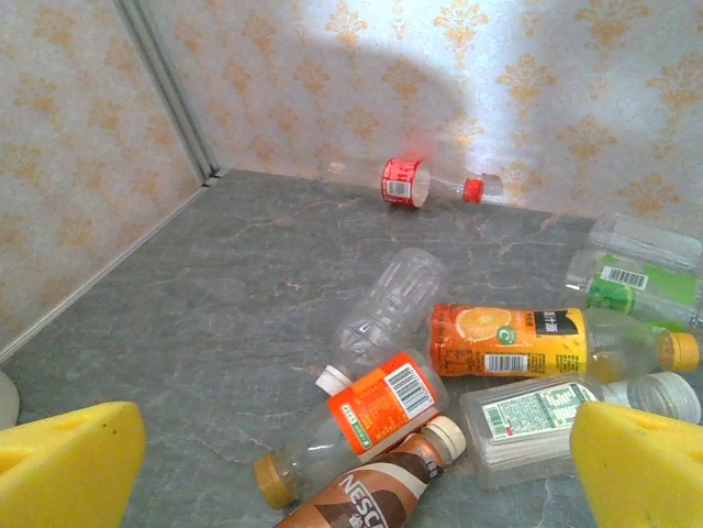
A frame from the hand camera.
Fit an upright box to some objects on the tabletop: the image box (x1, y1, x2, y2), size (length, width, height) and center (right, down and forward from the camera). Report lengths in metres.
1. clear bottle orange label: [327, 353, 437, 462]; [0.074, 0.046, 0.062]; [0.029, 0.124, 0.345] m

